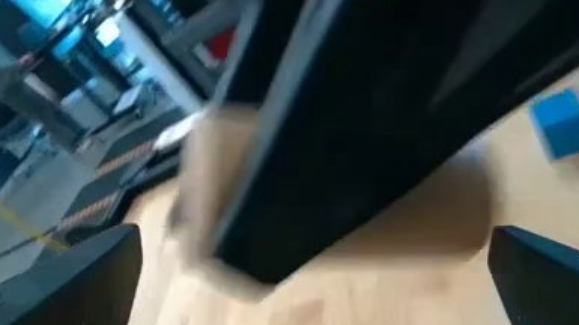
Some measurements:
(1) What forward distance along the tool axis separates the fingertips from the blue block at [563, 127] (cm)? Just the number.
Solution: 20.7
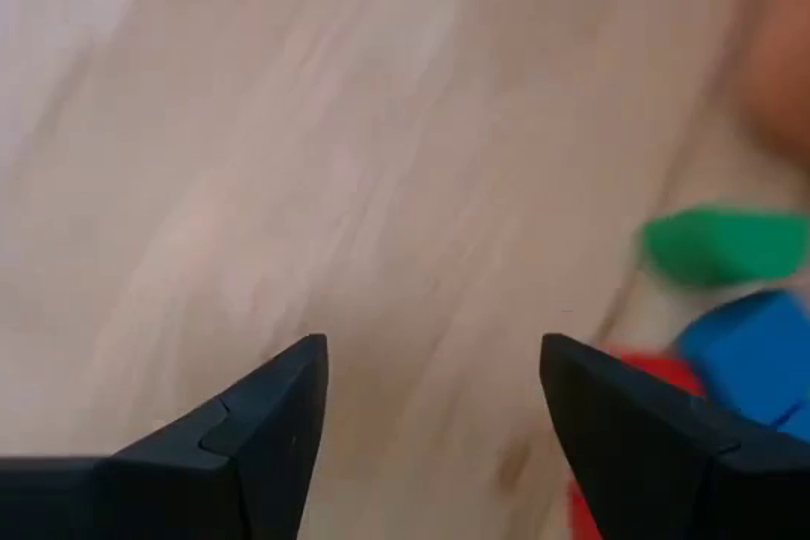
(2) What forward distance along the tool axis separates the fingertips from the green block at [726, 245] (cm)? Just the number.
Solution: 4.5
